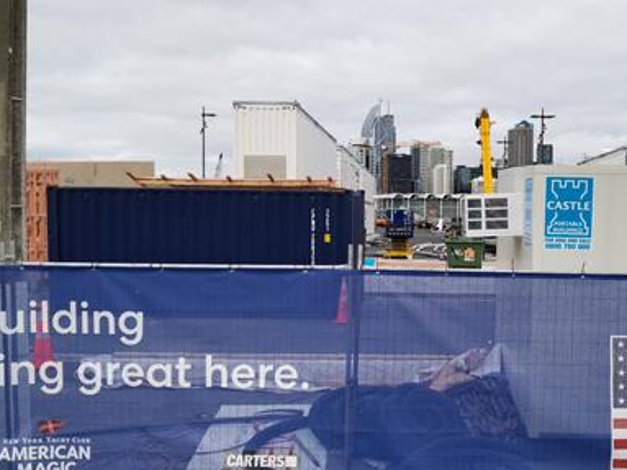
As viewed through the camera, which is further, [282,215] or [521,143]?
[521,143]

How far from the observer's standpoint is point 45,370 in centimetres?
482

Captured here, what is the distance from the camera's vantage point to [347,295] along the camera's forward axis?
4369mm

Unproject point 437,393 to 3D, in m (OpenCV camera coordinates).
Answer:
(0.89, 1.11, 4.34)

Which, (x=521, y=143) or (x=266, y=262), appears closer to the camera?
(x=266, y=262)

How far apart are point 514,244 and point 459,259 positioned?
7478 mm

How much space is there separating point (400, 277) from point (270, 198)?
9901 millimetres

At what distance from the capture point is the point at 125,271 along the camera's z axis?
4.68 m

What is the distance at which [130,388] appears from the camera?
4.72 metres

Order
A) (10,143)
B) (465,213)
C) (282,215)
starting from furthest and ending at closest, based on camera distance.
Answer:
(282,215) → (465,213) → (10,143)

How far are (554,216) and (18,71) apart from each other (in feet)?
16.7

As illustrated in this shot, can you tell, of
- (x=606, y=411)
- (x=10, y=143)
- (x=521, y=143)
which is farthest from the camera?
(x=521, y=143)

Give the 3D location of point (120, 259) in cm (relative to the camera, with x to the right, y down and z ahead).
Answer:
(-405, 50, 1439)

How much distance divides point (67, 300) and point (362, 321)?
2.07 metres

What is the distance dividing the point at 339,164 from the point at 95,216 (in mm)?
18852

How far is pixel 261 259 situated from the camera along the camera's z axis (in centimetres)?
1416

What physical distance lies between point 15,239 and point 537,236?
4.79 meters

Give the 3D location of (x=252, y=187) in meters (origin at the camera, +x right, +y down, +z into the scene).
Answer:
(-1.32, -1.12, 14.92)

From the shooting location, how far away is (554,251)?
6.32 metres

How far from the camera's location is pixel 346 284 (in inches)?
172

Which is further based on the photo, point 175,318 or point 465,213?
point 465,213

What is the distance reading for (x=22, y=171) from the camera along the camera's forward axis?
18.4 feet

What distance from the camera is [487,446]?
4.29 meters
